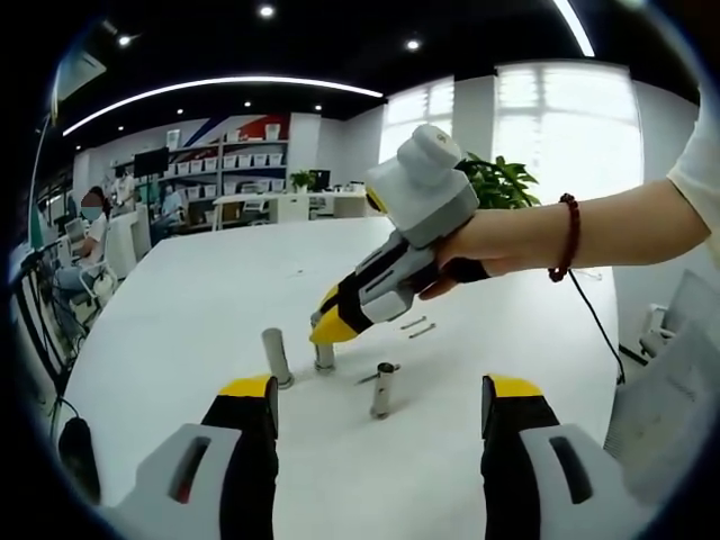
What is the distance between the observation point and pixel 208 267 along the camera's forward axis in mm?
479

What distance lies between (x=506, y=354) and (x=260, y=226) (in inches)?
38.45

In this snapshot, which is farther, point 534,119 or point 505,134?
point 505,134

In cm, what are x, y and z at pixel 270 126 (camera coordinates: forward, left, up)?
(422.8, 236.6, 332.9)

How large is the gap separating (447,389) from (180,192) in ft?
18.331

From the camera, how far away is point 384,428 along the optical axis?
18.0 cm

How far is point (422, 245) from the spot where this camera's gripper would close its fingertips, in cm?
9.6

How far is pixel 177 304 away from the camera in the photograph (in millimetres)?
314

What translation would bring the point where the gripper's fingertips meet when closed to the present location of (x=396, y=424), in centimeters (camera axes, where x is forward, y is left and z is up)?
(6.9, -1.6, -7.8)

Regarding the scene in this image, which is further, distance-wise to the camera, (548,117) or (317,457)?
(548,117)

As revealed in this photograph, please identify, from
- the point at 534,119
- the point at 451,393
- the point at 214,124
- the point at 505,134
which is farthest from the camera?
the point at 214,124

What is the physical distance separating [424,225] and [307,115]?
19.727 feet

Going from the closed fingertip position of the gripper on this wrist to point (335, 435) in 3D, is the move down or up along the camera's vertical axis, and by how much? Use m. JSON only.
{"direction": "down", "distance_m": 0.081}

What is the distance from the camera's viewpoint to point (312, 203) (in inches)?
176.87

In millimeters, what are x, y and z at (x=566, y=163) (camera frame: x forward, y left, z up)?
(1586, -1886, 1091)

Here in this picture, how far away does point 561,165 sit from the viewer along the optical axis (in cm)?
163.7

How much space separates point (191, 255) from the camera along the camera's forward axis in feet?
1.785

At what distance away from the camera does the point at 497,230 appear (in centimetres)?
15.2

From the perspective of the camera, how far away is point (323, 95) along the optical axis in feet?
13.620

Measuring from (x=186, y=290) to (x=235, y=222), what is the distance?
4595mm

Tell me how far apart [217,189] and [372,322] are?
536.3 cm

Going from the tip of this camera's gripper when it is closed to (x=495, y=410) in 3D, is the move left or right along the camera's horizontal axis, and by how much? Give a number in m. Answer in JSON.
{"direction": "right", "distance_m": 0.043}

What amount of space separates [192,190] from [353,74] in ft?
13.039

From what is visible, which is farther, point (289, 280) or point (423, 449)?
point (289, 280)

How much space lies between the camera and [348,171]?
17.279 ft

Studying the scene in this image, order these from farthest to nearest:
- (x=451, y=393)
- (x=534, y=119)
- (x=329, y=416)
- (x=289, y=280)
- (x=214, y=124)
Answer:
(x=214, y=124) > (x=534, y=119) > (x=289, y=280) > (x=451, y=393) > (x=329, y=416)

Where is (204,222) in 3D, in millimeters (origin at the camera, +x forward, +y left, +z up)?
(3980, 3613, 1096)
